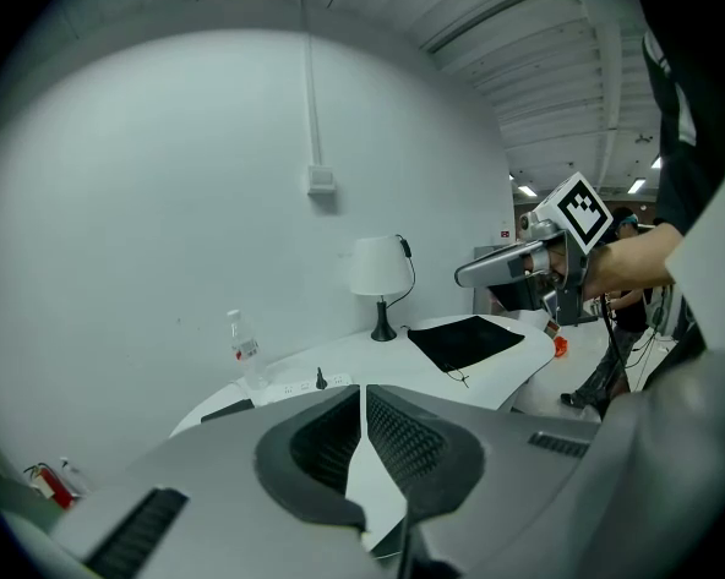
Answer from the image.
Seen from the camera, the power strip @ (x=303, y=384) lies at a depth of 413 mm.
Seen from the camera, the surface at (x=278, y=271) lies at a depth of 551 mm.
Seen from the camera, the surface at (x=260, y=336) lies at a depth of 542 mm.
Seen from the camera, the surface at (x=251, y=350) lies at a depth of 412 mm.
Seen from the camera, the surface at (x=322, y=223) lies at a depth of 602 mm.
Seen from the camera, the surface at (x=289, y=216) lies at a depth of 544 mm.
